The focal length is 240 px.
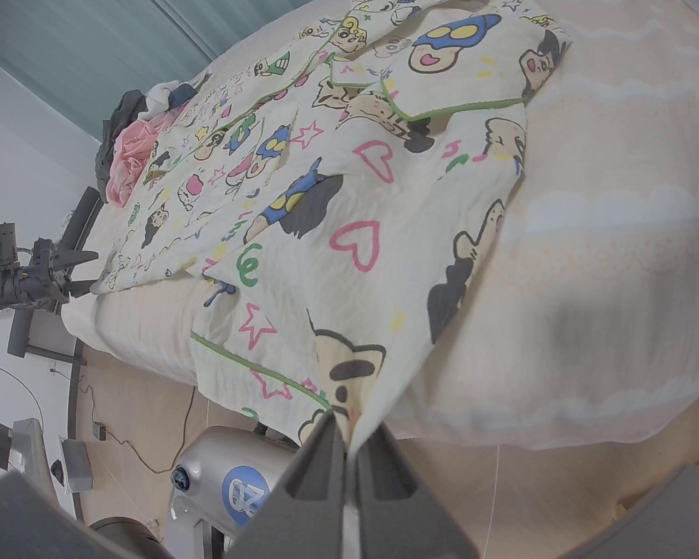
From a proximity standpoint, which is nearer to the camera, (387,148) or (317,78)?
(387,148)

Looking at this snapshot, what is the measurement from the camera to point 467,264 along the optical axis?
0.07m

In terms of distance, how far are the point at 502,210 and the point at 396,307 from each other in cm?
5.9

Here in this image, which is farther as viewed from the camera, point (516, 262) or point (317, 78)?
point (317, 78)

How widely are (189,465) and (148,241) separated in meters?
0.38

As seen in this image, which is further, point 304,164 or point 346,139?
point 304,164

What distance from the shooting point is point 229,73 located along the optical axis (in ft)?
1.54

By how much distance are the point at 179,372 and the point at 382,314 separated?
197 mm

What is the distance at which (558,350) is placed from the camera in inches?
2.65

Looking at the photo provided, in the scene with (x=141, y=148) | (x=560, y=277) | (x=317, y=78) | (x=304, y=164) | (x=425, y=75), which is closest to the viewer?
(x=560, y=277)

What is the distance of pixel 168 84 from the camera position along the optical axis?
496 mm

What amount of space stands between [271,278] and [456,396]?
0.289 ft

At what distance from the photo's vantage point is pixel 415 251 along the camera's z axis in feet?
0.26

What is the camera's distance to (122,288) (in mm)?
233

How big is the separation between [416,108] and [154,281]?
25.1cm

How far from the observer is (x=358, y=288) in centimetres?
8.4

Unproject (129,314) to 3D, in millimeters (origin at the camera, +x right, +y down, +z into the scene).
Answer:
(-247, 39, 210)

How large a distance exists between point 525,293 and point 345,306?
65mm

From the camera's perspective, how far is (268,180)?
0.14 meters

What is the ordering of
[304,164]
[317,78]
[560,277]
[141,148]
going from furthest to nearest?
[141,148] → [317,78] → [304,164] → [560,277]

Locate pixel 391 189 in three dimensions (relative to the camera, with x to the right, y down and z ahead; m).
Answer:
(0.019, -0.040, 0.103)

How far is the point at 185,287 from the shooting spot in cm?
16.2

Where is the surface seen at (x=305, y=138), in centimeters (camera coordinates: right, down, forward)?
(-3.0, -9.7, 15.1)
